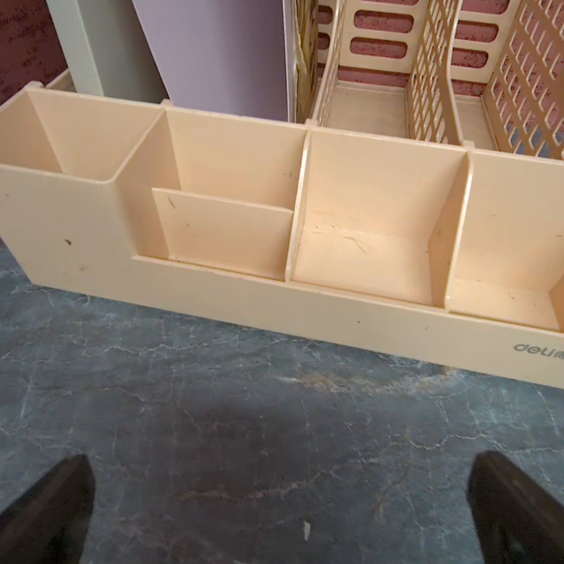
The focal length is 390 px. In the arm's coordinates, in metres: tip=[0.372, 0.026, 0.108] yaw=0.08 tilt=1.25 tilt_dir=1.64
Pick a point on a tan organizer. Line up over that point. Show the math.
Tan organizer: at (331, 267)
Going straight down, the gripper lands at: (272, 554)
Offset right in the image ≈ 0.032 m
Offset up in the image ≈ 0.123 m
Image right, in the arm's axes = (cos(yaw), sin(yaw)) = (cos(0.08), sin(0.08)) = (0.997, 0.080)
Image up, in the arm's axes = (-sin(yaw), cos(yaw)) = (-0.080, 0.997)
Move = offset right × image right + offset up × image up = 0.032 × (0.997, 0.080) + 0.123 × (-0.080, 0.997) = (0.022, 0.125) m
Target = tip + move = (0.372, 0.026) + (0.022, 0.125) = (0.394, 0.151) m
Distance to move = √(0.022² + 0.125²) = 0.127 m
Lined up to begin with (within 0.02 m)? 0.127 ≥ 0.02, so no
